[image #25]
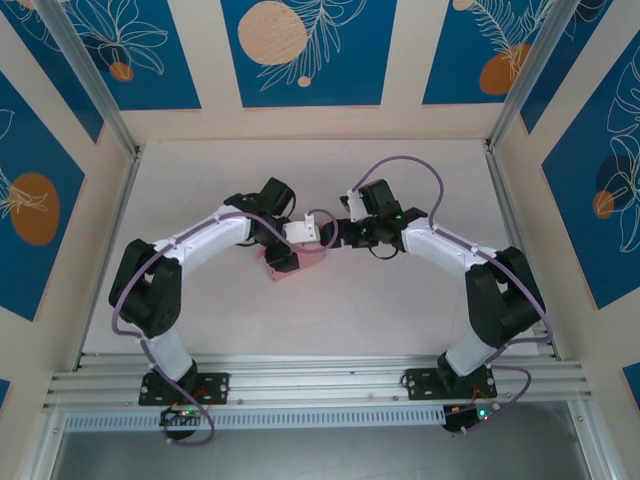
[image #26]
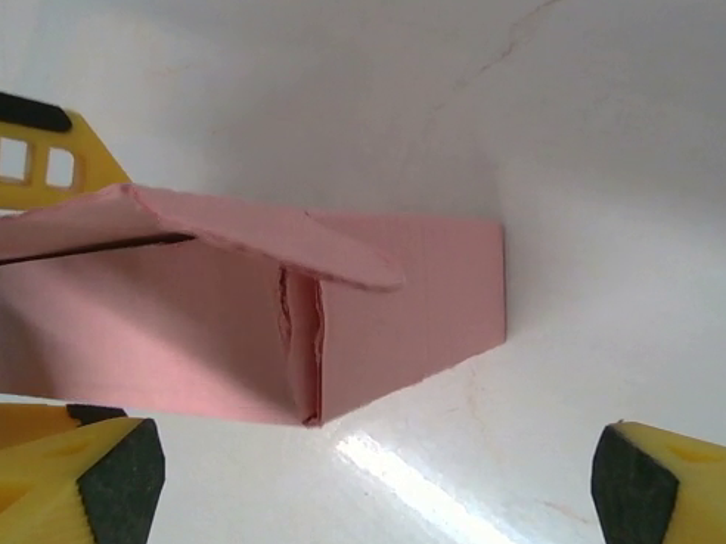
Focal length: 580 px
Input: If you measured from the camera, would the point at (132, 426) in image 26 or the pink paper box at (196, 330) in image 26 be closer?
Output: The point at (132, 426) in image 26.
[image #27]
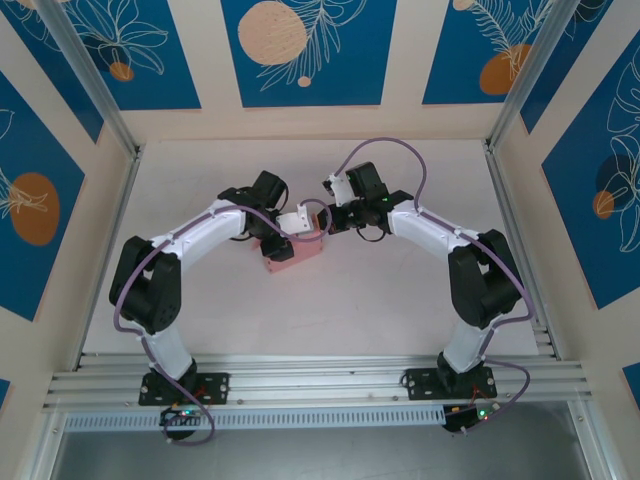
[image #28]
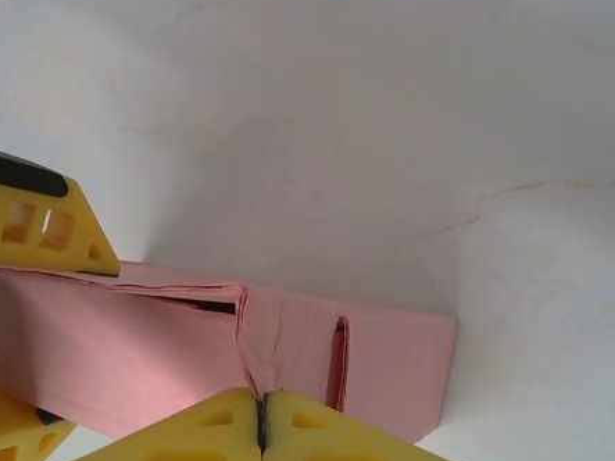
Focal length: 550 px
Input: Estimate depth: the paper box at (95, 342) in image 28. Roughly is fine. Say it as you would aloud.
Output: Thirteen centimetres.
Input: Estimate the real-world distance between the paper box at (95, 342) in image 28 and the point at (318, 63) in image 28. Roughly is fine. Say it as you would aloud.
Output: Seventeen centimetres.
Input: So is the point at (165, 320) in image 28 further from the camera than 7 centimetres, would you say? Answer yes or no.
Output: Yes.
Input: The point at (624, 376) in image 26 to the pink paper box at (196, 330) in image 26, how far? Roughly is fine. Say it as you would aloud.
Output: Twelve centimetres.
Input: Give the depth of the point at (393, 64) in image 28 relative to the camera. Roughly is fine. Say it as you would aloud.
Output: Twenty-three centimetres.
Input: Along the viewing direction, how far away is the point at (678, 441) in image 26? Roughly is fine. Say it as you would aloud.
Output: Eight centimetres.
